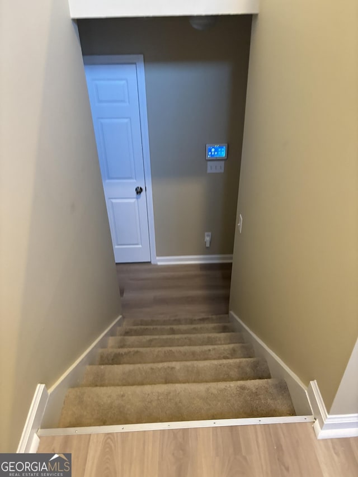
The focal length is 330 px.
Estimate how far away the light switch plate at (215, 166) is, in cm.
335.9
